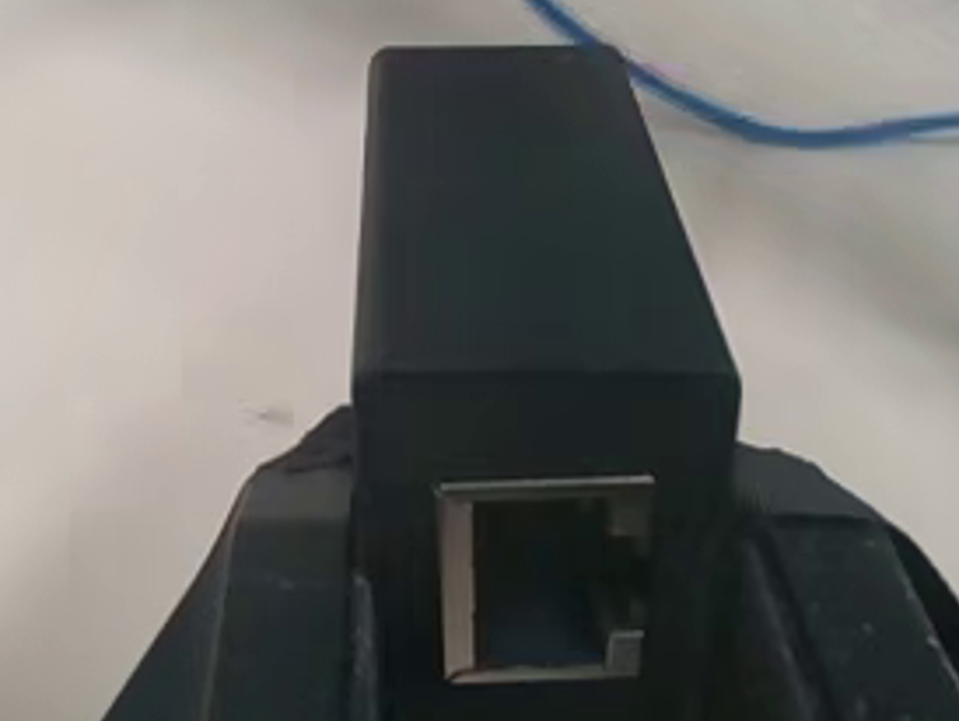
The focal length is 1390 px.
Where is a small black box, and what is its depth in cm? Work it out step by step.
Pixel: (540, 362)
Opposite edges: (362, 546), (722, 546)
Apparent size = 722 - 362 = 360 px
Real size ≈ 1.9 cm
Distance from the camera = focal length · real size / apparent size = 1390 · 1.9 / 360 = 7.3 cm
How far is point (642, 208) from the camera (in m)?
0.09
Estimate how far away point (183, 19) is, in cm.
33.1
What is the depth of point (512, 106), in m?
0.10
